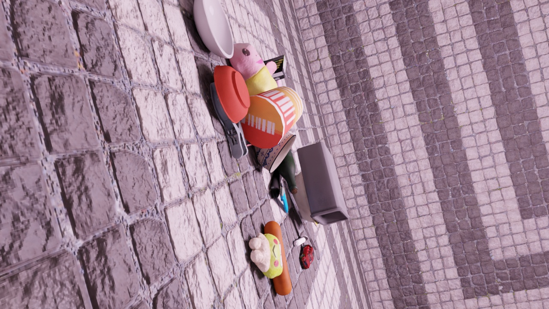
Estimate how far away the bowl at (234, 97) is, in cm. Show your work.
Edges: (217, 65), (238, 122)
Actual size ≈ 12.3 cm
Size in the image = √((238 − 217)² + (122 − 65)²) = 61 px
Focal length ≈ 390 px
Distance = focal length × actual size / size in the image = 390 × 12.3 / 61 = 78.6 cm
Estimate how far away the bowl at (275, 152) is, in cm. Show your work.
Edges: (291, 133), (261, 166)
Actual size ≈ 11.2 cm
Size in the image = √((291 − 261)² + (166 − 133)²) = 45 px
Distance = focal length × actual size / size in the image = 390 × 11.2 / 45 = 97.1 cm
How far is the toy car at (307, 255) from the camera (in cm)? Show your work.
Edges: (309, 244), (304, 269)
Actual size ≈ 7.5 cm
Size in the image = √((309 − 304)² + (269 − 244)²) = 25 px
Distance = focal length × actual size / size in the image = 390 × 7.5 / 25 = 117.0 cm
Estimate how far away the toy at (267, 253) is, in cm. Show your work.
Edges: (268, 233), (268, 278)
Actual size ≈ 9.1 cm
Size in the image = 278 − 233 = 45 px
Distance = focal length × actual size / size in the image = 390 × 9.1 / 45 = 78.9 cm
